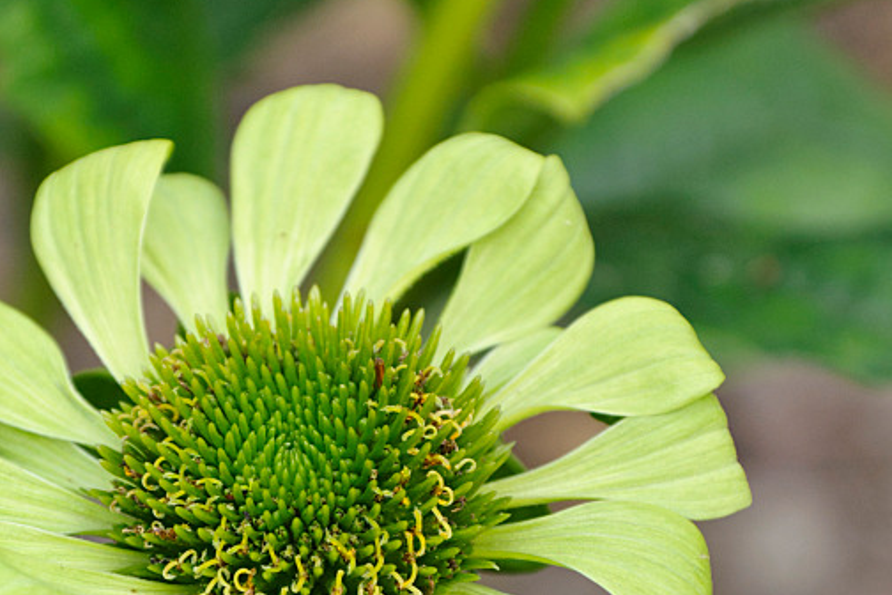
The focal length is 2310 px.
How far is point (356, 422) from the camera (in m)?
0.208
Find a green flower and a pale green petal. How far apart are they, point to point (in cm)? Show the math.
Green flower: at (296, 500), depth ≈ 20.6 cm
Pale green petal: at (648, 464), depth ≈ 20.1 cm
Difference across the image ≈ 3.1 cm
Depth difference = 20.6 − 20.1 = 0.5 cm
Straight-line distance = √(difference across the image² + depth difference²) = √(3.1² + 0.5²) = 3.1 cm
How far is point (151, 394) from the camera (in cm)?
21.1
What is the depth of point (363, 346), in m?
0.213
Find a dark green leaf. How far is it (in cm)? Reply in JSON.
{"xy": [85, 22], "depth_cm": 28.0}
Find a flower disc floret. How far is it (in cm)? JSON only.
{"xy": [303, 468], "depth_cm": 20.6}
